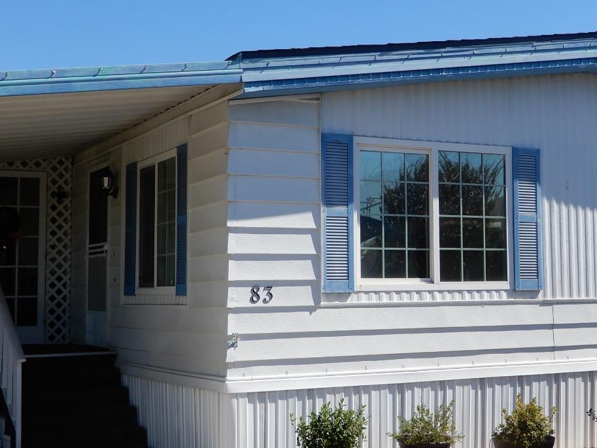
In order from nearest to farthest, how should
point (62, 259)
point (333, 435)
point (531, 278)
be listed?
1. point (333, 435)
2. point (531, 278)
3. point (62, 259)

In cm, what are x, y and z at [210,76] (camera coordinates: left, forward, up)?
(71, 773, 120)

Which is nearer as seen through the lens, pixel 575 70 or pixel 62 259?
pixel 575 70

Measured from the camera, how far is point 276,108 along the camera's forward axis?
321 inches

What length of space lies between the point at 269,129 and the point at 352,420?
2.53 metres

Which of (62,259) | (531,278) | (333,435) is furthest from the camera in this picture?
(62,259)

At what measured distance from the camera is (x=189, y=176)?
343 inches

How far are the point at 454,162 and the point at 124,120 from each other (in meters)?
3.30

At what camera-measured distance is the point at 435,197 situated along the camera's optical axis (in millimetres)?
8739

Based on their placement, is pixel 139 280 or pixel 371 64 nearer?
pixel 371 64

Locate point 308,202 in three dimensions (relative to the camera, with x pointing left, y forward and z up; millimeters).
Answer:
(-86, 8189, 186)

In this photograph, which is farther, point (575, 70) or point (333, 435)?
point (575, 70)

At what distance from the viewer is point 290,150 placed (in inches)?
322

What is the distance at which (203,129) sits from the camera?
8.45 m

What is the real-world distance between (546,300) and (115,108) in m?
4.54

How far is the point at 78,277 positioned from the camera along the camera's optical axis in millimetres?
11744

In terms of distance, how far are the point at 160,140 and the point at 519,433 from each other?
4427 millimetres

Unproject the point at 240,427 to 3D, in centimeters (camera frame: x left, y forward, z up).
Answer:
(47, 779, -166)

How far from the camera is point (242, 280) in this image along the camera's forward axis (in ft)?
25.8

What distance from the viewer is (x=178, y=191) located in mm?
8941

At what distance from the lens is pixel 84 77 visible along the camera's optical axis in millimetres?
7332

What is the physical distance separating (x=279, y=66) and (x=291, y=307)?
2.04 m

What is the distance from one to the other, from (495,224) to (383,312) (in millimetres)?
1528
